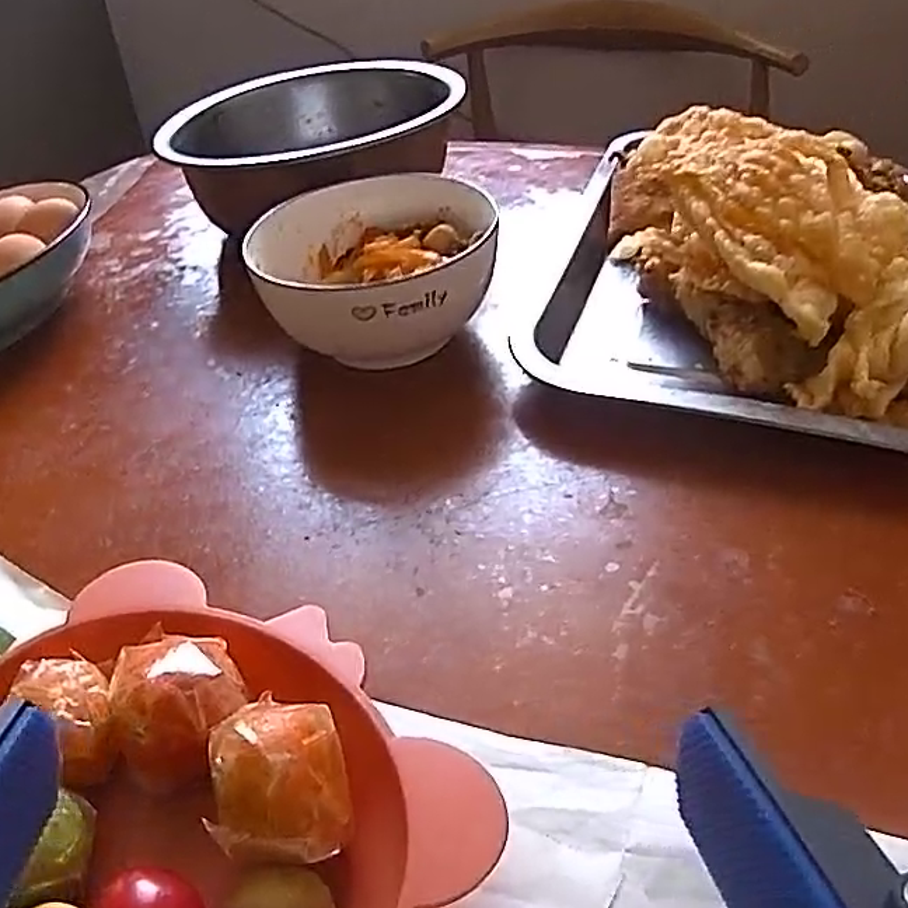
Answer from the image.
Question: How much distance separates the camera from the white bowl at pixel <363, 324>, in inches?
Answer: 13.5

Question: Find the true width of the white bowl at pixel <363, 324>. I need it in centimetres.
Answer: 10.0

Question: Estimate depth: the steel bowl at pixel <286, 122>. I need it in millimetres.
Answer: 548

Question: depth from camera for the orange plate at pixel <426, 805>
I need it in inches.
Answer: 7.9

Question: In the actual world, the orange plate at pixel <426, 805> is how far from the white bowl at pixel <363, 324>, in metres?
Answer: 0.203

